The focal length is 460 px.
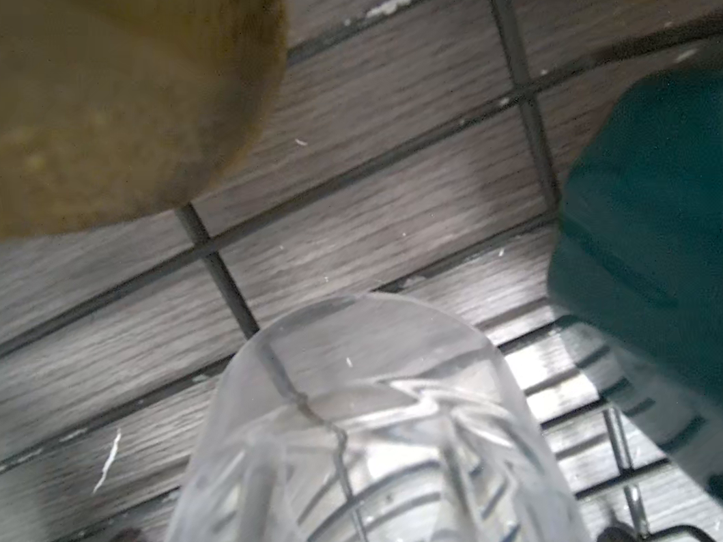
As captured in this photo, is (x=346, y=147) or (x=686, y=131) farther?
(x=346, y=147)

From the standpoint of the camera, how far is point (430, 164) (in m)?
0.121

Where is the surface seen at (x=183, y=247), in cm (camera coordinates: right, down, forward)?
(-4.8, -0.6, 12.5)

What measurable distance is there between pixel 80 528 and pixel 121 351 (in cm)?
6.3

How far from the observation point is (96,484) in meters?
0.143

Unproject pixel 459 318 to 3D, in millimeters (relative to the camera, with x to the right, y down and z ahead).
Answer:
(29, 13, 133)

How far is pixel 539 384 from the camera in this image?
0.141m

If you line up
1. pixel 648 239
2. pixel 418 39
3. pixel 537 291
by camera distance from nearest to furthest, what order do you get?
pixel 648 239 < pixel 418 39 < pixel 537 291

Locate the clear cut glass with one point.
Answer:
[369,444]

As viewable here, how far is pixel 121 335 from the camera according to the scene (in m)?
0.131

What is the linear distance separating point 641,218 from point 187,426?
0.130 m

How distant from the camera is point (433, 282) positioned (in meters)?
0.130

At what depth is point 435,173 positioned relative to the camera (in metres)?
0.121

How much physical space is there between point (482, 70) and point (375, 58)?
2.6 cm

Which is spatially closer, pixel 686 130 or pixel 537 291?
pixel 686 130

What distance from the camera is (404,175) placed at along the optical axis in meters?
0.121

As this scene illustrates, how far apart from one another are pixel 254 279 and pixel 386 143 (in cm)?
4.9

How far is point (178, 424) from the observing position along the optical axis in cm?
13.9
